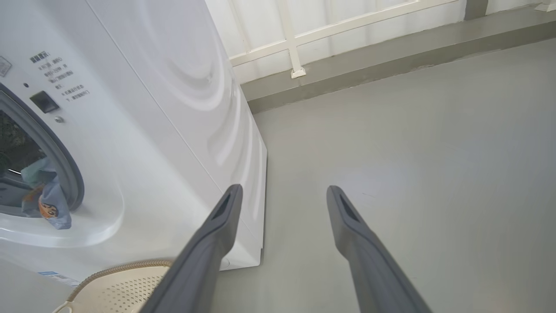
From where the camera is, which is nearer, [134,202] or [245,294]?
[134,202]

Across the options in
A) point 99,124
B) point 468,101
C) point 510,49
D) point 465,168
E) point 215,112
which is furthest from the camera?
point 510,49

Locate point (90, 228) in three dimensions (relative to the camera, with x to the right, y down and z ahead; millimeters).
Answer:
(-289, 113, 323)

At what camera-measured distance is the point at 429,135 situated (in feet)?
1.715

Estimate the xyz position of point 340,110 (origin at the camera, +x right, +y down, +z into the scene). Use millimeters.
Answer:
(207, -148, 707)

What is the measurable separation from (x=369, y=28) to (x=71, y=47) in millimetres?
953

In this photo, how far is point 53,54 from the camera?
0.503ft

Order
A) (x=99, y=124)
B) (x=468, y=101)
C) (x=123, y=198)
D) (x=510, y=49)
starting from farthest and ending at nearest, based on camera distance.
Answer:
(x=510, y=49) → (x=468, y=101) → (x=123, y=198) → (x=99, y=124)

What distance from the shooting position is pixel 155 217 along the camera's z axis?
285mm

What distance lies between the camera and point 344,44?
87.3 centimetres

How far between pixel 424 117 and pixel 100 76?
67.3 centimetres

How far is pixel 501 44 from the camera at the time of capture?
0.687m

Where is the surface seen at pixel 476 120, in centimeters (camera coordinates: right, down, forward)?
(48.6, -8.7, 51.1)

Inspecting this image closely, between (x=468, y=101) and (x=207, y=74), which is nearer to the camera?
(x=207, y=74)

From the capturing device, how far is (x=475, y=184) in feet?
1.340

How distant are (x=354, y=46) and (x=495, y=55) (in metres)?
0.463

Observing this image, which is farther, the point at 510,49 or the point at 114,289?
the point at 510,49

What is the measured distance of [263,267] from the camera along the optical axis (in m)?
0.428

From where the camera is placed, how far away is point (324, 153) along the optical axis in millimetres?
594

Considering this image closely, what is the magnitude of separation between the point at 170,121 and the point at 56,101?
9.5 cm

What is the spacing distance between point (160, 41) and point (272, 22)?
2.058ft

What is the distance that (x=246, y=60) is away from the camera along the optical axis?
31.79 inches

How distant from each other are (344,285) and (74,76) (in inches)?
17.42
